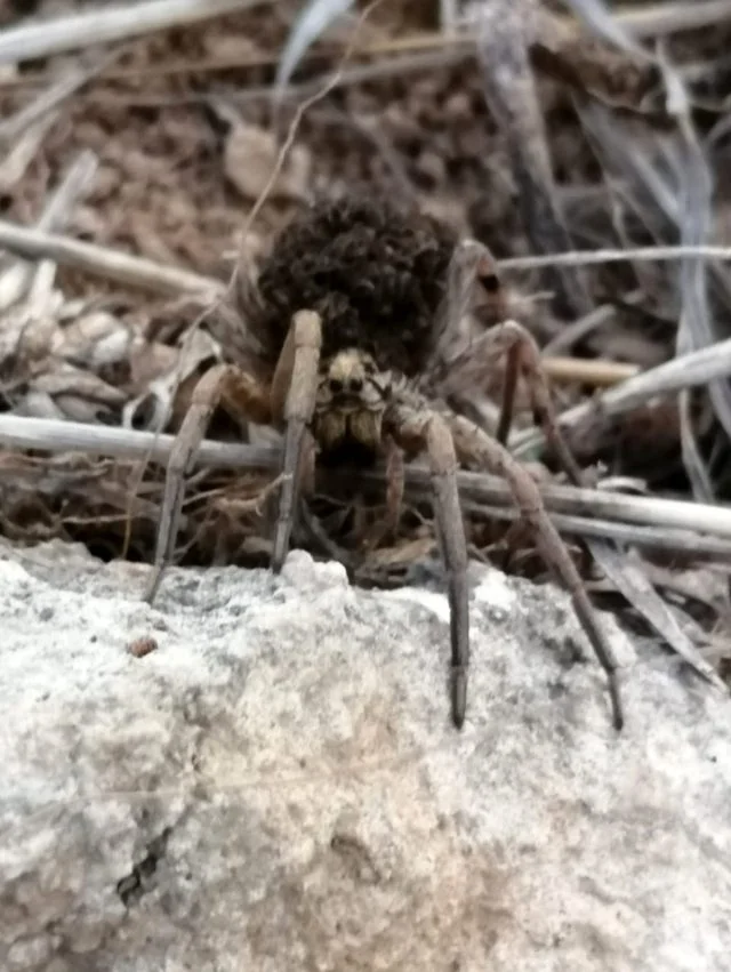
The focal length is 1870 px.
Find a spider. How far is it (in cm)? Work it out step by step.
Location: (374, 386)
Endpoints: (278, 240), (616, 724)
Span in the image = sqrt((616 - 278)^2 + (724 - 240)^2) = 590 px
Physical span: about 4.1 cm
Depth = focal length * physical span / span in the image = 1870 * 4.1 / 590 = 13.0 cm
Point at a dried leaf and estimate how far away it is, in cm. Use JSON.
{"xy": [262, 163], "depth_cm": 16.5}
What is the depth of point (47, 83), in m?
0.16
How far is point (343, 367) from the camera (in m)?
0.13
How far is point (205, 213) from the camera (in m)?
0.16
